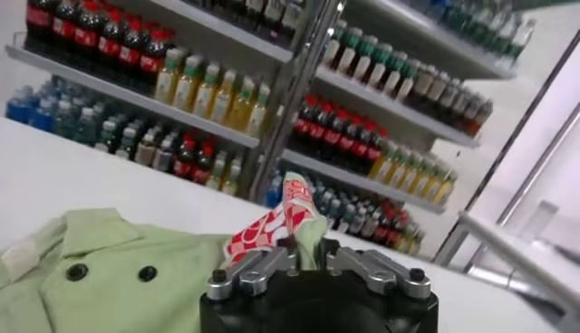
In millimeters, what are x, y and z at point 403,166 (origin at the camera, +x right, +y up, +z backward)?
(520, 20, -1368)

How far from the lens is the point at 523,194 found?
2.216 metres

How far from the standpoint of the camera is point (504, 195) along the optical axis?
223.5 cm

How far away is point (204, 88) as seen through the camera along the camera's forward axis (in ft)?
3.672

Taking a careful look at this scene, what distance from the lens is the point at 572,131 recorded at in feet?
6.904

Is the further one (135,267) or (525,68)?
(525,68)

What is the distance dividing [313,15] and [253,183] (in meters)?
0.651

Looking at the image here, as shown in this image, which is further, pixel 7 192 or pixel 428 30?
pixel 428 30

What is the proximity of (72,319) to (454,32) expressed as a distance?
5.066 ft

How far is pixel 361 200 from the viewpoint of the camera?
1.557 m

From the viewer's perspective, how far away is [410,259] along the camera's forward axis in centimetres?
59.1

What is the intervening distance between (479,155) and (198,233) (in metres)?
2.195

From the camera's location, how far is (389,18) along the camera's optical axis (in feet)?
4.139

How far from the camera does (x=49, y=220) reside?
0.979 ft

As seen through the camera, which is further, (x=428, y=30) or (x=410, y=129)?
(x=410, y=129)

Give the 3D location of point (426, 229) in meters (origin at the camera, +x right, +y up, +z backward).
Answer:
(0.983, -0.420, -2.149)

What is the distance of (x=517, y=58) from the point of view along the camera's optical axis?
134.4 centimetres

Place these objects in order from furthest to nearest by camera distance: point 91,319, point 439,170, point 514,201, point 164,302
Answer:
point 514,201, point 439,170, point 164,302, point 91,319

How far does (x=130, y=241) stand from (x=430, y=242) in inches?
90.19

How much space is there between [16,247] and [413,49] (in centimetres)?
167.2

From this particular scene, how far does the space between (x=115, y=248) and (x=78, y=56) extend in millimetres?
1040

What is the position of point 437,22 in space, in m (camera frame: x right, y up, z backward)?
(0.624, 0.633, -1.258)

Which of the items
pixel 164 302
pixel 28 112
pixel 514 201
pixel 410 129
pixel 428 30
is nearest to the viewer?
pixel 164 302
